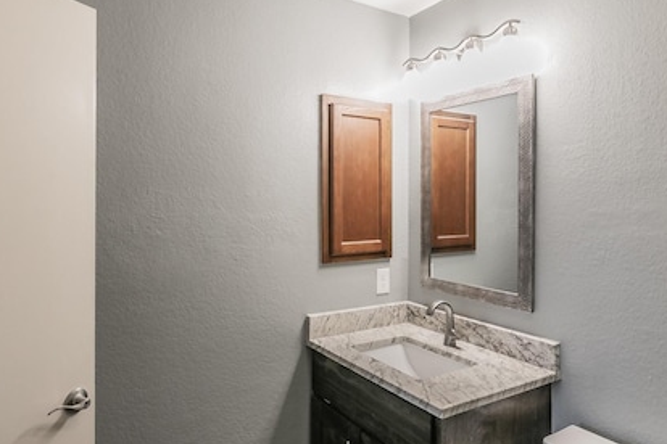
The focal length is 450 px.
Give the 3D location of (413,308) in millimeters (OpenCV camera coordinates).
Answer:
(403, 431, 2302)

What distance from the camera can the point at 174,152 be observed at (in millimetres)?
1772

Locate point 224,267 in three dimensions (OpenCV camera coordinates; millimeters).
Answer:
(-449, 187, 1893)

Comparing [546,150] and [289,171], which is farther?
[289,171]

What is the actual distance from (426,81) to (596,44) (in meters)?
0.82

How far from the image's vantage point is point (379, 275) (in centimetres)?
227

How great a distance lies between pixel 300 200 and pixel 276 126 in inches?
13.6

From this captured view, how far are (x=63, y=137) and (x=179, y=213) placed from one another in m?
0.59

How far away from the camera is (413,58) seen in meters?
2.26

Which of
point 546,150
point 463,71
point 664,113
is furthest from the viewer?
point 463,71

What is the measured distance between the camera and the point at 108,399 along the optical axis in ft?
5.52

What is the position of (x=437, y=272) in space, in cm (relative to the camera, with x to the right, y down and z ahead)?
(50, 24, 218)

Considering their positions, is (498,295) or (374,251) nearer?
(498,295)

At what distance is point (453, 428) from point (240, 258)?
1.03 metres

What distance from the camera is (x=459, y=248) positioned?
208cm

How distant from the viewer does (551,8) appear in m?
1.65

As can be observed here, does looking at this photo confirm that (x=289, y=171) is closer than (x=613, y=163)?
No

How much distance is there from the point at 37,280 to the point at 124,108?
74cm

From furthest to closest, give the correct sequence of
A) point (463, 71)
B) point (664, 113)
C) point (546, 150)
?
point (463, 71) > point (546, 150) > point (664, 113)

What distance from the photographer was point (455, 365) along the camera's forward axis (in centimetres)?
185

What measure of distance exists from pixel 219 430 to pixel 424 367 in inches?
35.1

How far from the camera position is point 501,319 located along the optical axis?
6.14 feet

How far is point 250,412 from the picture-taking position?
1.98m
